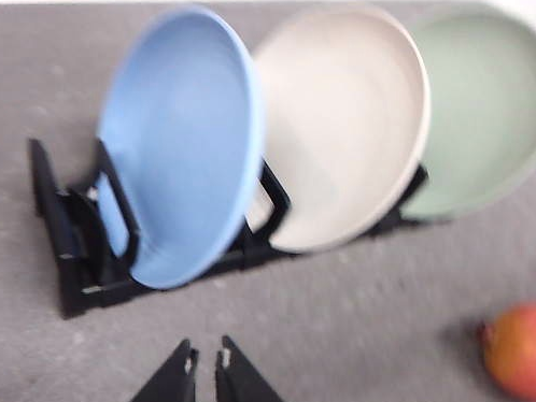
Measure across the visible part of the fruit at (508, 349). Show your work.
Real span ~ 6.2 cm
Edges: (508, 311), (508, 391)
Span in pixels = 391 - 311 = 80 px
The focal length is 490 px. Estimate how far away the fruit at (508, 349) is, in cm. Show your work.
Depth = focal length * real span / span in pixels = 490 * 6.2 / 80 = 38.0 cm
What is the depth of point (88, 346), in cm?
36.6
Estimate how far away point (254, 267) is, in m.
0.435
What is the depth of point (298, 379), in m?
0.376
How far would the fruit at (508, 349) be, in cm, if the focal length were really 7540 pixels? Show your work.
Depth = focal length * real span / span in pixels = 7540 * 6.2 / 80 = 584.4 cm
